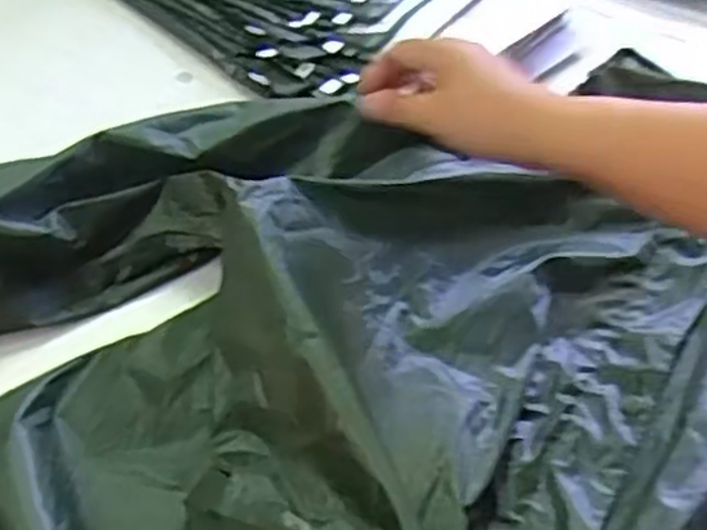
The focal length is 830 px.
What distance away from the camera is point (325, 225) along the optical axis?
0.543 meters

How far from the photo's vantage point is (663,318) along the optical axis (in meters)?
0.599

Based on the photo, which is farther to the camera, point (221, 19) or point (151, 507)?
point (221, 19)

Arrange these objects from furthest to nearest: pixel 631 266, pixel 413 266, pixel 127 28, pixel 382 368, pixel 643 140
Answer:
pixel 127 28 → pixel 631 266 → pixel 413 266 → pixel 382 368 → pixel 643 140

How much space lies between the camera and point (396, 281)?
1.821 ft

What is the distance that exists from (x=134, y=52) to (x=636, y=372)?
476mm

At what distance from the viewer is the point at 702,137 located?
17.52 inches

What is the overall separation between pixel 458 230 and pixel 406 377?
13.7cm

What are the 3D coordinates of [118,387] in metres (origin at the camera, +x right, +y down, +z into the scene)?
(-0.141, 0.074, 0.496)

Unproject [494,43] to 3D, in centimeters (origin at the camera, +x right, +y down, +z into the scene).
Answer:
(14.0, -22.2, 83.8)

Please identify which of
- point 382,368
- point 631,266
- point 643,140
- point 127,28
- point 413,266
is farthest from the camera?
point 127,28

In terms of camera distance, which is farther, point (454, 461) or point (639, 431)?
point (639, 431)

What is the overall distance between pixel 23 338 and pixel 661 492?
0.387 m

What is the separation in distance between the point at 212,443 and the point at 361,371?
0.096m

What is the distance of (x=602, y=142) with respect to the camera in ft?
1.501

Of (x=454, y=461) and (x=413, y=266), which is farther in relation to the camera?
(x=413, y=266)

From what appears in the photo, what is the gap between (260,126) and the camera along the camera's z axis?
0.582 metres

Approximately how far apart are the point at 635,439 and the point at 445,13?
1.430ft

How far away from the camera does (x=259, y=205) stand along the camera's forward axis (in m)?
0.507

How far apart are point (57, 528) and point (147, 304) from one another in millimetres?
173

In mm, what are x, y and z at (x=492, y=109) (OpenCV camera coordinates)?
(80, -89, 483)

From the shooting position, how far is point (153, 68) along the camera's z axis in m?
0.700

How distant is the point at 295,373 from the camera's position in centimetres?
46.1
